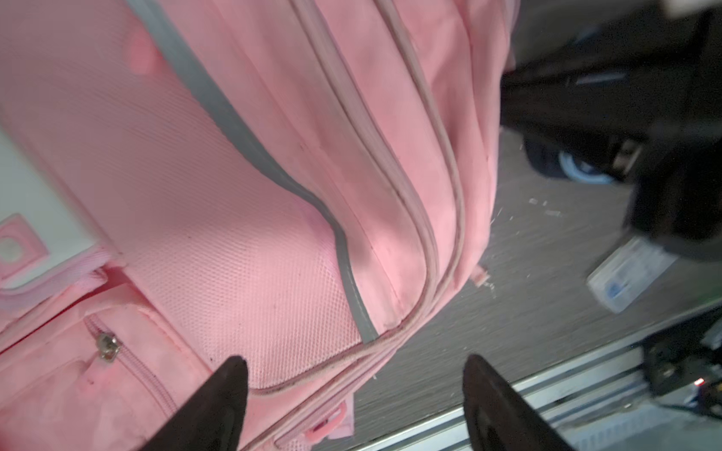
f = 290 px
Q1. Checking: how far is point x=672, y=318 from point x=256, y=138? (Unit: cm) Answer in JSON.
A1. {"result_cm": 47.9}

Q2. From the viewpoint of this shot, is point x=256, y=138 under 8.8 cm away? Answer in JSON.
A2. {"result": false}

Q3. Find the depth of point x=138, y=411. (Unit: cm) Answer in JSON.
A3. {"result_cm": 18.3}

